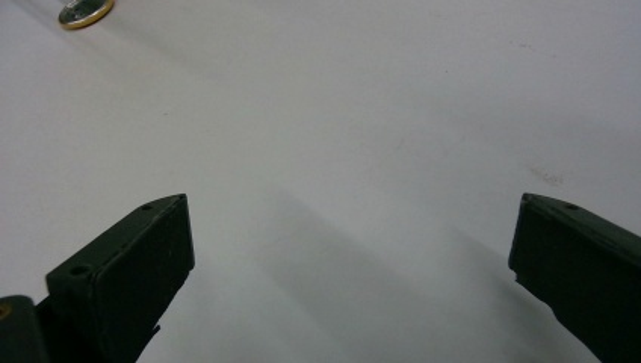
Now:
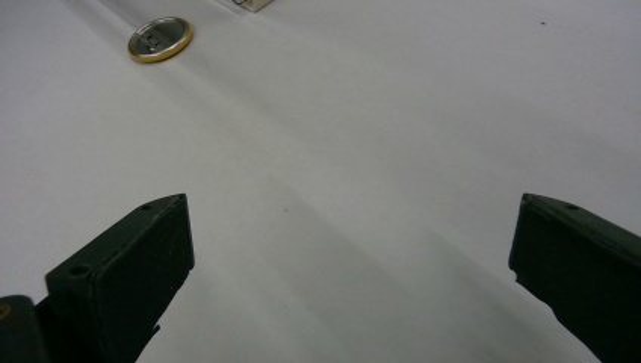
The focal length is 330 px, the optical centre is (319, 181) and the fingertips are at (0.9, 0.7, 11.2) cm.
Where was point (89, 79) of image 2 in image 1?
[25, 46]
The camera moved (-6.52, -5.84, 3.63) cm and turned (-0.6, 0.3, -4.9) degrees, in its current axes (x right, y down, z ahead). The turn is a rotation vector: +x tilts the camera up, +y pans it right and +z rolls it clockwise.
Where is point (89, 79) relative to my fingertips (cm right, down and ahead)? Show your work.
In image 1: (25, 46)
Lens distortion: small
Without the rotation = (25, 46) rotated by (0.6, -0.3, 4.9) degrees = (33, 16)
Parallax in y = 16 − 79 = -63 px
Pixels from centre = 16 − 181 = -165 px
Depth = (focal length × move down − pixels from centre × move ahead) / parallax = (330 × (-5.84) − (-165) × 3.63) / (-63) = (-1927.2 − (-598.95)) / (-63) = -1328.25 / (-63) = 21.1 cm
Right of the camera ≈ -14.9 cm
Down from the camera ≈ -6.6 cm
Offset = (right, down, depth) − fingertips = (-14.9, -6.6, 21.1) − (0.9, 0.7, 11.2) = (-15.8, -7.3, 9.9) cm
Between the fingers? no
